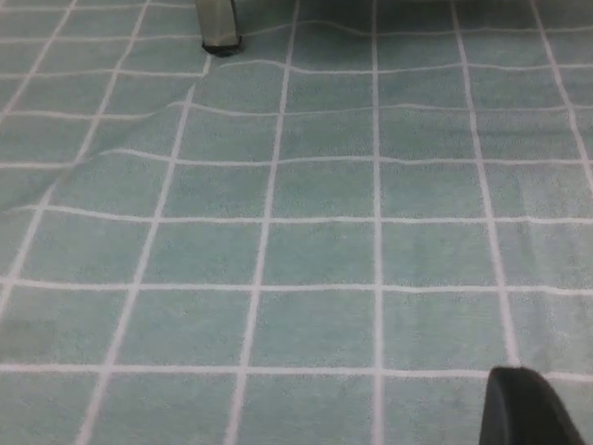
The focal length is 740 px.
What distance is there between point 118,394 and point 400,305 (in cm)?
10.7

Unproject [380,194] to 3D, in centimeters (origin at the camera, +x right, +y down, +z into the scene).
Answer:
(3.7, -1.2, 32.5)

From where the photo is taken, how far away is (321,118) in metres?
0.369

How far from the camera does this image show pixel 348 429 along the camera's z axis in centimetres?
24.0

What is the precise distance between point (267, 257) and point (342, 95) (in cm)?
11.9

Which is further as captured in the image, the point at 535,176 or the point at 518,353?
the point at 535,176

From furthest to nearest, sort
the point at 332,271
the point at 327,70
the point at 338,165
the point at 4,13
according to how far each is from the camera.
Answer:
1. the point at 4,13
2. the point at 327,70
3. the point at 338,165
4. the point at 332,271

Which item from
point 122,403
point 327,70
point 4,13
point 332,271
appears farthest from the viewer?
point 4,13

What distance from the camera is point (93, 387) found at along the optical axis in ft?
0.841

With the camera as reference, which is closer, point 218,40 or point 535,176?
point 535,176

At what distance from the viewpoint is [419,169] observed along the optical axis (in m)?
0.336

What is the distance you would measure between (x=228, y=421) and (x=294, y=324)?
46 millimetres

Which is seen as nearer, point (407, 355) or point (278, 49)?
point (407, 355)

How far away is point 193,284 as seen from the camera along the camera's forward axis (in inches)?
11.45

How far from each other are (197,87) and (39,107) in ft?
0.269

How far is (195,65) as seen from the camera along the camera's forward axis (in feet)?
1.355

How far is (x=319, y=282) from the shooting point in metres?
0.288

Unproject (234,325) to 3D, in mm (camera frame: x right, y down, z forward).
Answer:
(-23, 38, 274)

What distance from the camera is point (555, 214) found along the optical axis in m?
0.310

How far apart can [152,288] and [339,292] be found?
0.238 ft

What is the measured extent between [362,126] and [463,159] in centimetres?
5.3

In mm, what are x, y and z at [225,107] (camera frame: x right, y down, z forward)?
(-36, -59, 380)

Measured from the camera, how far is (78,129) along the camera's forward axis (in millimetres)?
374
